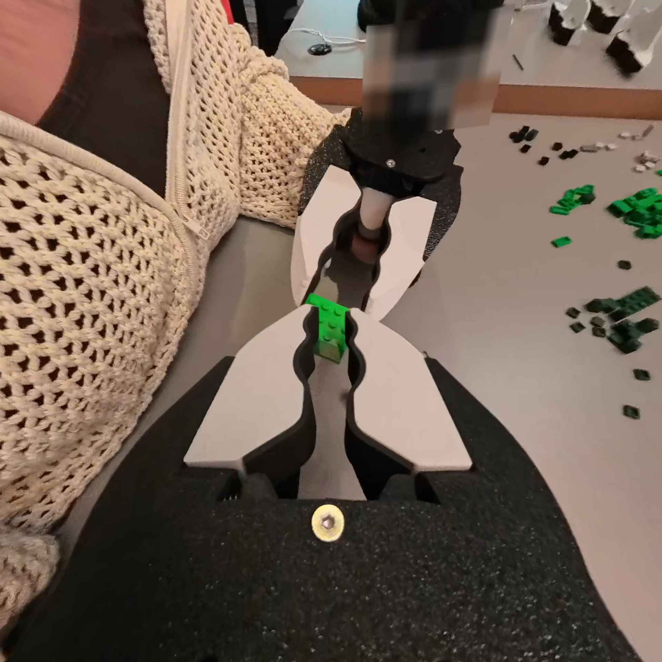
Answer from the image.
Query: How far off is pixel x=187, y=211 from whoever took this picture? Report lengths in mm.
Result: 190
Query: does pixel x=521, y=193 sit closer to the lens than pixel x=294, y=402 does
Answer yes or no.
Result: no
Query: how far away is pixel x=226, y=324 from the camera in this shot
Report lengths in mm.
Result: 251
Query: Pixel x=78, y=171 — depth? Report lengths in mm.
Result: 133
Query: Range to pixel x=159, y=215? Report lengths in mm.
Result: 170
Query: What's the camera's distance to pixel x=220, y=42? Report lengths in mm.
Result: 238
